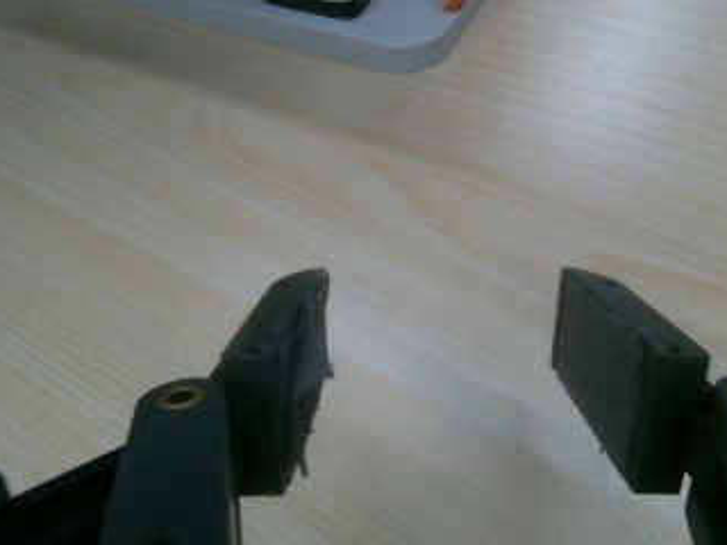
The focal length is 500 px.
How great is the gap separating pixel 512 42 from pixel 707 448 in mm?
191

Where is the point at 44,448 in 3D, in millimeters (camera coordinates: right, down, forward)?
(-90, 50, 145)

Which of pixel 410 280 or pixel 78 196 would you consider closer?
pixel 410 280

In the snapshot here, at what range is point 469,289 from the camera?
152 mm

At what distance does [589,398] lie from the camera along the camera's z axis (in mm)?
85

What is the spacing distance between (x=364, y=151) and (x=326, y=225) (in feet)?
0.12

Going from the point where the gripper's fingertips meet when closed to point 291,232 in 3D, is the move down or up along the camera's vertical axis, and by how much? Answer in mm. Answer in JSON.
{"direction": "up", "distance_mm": 20}

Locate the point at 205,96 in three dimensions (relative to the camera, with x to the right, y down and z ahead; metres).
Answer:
(-0.066, -0.075, 0.214)

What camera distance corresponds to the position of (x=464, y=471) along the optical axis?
0.414 ft

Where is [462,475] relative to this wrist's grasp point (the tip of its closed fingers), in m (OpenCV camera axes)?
(0.009, 0.046, 0.014)

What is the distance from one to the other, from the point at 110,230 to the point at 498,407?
14.6 centimetres

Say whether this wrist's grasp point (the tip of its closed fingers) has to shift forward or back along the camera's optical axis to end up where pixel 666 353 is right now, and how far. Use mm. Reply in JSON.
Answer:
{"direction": "back", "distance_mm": 46}

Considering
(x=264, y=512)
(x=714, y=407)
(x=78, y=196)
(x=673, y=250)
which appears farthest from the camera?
(x=78, y=196)

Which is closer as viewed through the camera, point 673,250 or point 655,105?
point 673,250

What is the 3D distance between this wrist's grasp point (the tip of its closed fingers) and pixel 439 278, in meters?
0.04

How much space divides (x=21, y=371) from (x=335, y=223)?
4.21 inches

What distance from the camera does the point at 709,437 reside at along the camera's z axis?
2.47 inches

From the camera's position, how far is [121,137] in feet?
0.68

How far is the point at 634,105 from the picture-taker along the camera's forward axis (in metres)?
0.18

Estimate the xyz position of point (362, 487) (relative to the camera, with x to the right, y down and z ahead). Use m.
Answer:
(0.000, 0.056, 0.128)

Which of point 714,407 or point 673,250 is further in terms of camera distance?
point 673,250

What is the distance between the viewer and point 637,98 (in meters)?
0.18

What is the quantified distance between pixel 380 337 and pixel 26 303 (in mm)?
120

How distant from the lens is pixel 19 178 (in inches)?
7.93

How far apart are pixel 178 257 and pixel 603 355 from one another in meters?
0.14

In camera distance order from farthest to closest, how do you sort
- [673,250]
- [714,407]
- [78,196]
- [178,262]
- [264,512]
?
1. [78,196]
2. [178,262]
3. [673,250]
4. [264,512]
5. [714,407]

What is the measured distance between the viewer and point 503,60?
0.667 ft
